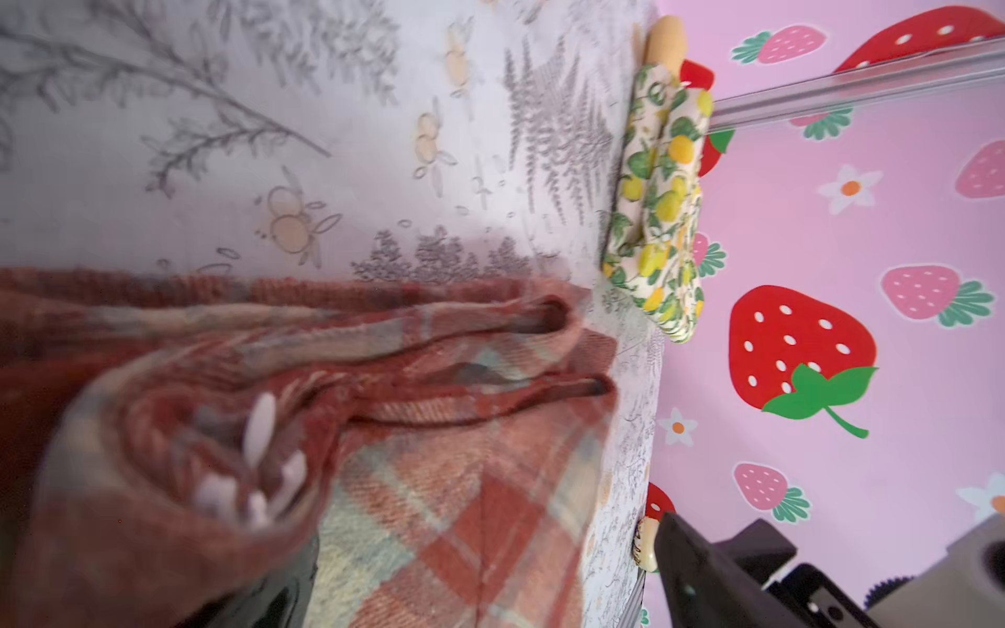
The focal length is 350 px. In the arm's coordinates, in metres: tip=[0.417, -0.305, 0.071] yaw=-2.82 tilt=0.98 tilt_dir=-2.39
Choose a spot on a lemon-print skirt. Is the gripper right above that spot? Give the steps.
Lemon-print skirt: at (650, 267)
Where the gripper would land: (421, 500)
Offset right in the picture: about 0.232 m
Offset up in the picture: about 0.074 m
Picture right, in the arm's axes = (cos(yaw), sin(yaw)) = (cos(-2.82), sin(-2.82)) = (-0.949, -0.316)
Picture up, in the arm's axes = (-sin(yaw), cos(yaw)) = (0.316, -0.949)
Move = offset right * picture right + offset up * picture up = 0.232 * (-0.949, -0.316) + 0.074 * (0.316, -0.949) = (-0.197, -0.144) m
Target = tip + move = (0.417, -0.305) + (-0.197, -0.144) = (0.220, -0.449) m
Distance to move = sqrt((-0.197)^2 + (-0.144)^2) = 0.244 m
Lined up (within 0.02 m)? 0.244 >= 0.02, so no
